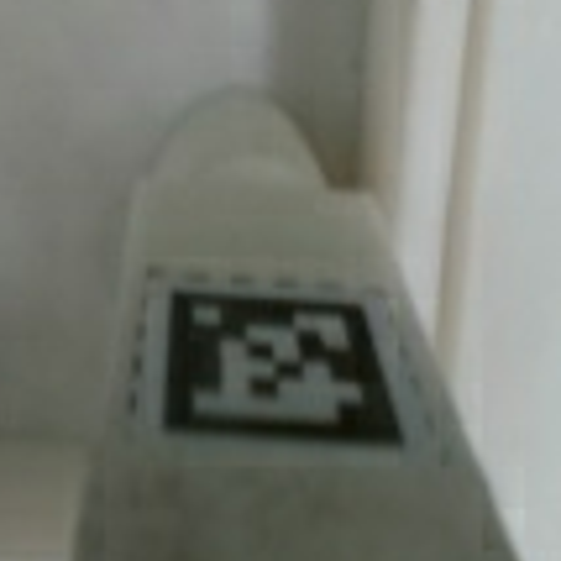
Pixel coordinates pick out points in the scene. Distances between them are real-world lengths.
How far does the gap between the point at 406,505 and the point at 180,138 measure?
7.4 centimetres

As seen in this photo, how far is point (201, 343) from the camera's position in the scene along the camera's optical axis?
3.15 inches

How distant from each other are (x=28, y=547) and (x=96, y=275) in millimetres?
29

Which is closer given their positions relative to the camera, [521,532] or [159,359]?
[159,359]

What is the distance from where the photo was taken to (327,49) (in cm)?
13.6

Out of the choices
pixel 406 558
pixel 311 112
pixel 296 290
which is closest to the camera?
pixel 406 558

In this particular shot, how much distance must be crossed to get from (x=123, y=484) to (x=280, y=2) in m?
0.078

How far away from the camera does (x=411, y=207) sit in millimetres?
116

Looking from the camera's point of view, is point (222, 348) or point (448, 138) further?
point (448, 138)

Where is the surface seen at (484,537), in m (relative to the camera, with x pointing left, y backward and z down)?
(-0.016, -0.065, 0.011)

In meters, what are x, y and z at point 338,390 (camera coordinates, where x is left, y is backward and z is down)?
(-0.005, -0.077, 0.006)

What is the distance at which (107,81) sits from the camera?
0.132m

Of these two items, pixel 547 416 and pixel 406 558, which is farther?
pixel 547 416

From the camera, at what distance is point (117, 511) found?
0.062 m

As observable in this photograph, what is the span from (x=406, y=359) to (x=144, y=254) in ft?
0.096

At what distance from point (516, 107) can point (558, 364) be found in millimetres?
23

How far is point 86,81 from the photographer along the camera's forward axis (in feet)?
0.431

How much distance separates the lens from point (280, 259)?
3.73 inches

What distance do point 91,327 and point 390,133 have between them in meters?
0.054

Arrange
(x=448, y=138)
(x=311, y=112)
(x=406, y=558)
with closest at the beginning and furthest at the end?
(x=406, y=558) → (x=448, y=138) → (x=311, y=112)

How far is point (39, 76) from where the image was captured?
5.12 inches

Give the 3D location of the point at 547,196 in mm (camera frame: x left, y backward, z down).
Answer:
(-37, -119, -6)

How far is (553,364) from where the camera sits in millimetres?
124
